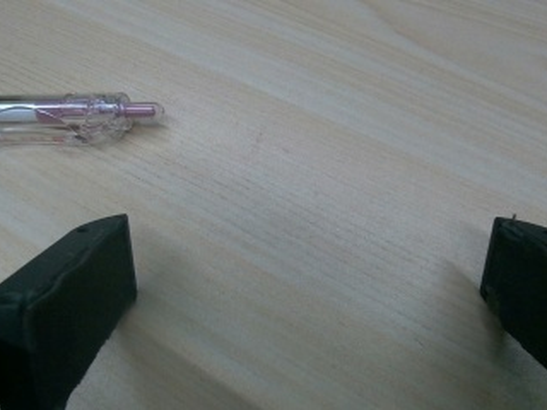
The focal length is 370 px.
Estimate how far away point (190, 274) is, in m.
0.100
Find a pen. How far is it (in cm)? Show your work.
Position in the image: (41, 117)
Edges: (38, 96), (38, 142)
Span in pixels = 142 - 96 = 46 px
Real span ~ 1.4 cm
Depth = focal length * real span / span in pixels = 370 * 1.4 / 46 = 11.3 cm
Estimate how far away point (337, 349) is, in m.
0.091
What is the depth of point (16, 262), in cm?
10.1
